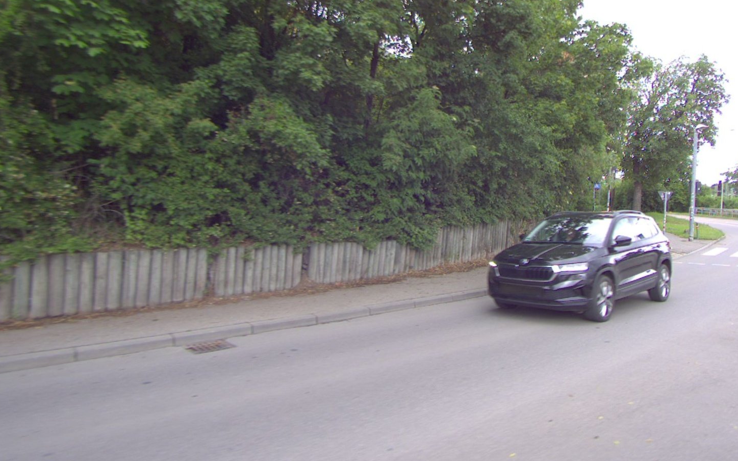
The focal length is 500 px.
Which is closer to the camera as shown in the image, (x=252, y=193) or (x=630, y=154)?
(x=252, y=193)

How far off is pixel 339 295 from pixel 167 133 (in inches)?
143

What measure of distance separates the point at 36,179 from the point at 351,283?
17.3ft

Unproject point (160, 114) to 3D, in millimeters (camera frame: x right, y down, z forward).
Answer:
(-2809, -1505, 6826)

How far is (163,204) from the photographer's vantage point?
24.5 feet

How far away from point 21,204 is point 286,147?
354 centimetres

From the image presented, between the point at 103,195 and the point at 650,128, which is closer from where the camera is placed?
the point at 103,195

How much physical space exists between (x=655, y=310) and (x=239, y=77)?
7.27 meters

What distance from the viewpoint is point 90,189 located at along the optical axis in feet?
26.7

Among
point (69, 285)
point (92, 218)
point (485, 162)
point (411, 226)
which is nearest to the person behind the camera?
point (69, 285)

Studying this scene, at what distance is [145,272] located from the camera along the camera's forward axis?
7.47 metres

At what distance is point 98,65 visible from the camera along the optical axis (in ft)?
23.1

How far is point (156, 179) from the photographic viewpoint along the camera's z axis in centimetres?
748

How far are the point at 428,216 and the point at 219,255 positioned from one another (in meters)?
5.45

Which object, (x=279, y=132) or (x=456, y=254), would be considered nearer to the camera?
(x=279, y=132)

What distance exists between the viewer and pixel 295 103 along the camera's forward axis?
8.15 meters

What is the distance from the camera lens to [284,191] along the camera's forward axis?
9.22 m

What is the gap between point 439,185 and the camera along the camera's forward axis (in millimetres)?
11930

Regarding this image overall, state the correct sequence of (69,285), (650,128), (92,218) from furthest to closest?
(650,128) > (92,218) > (69,285)

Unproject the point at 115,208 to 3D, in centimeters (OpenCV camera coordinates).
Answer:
(-414, -35, 834)

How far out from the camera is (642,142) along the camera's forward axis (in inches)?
1625

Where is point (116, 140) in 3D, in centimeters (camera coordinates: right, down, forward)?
(-339, -116, 684)

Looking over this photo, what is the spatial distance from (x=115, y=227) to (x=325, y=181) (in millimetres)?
3894
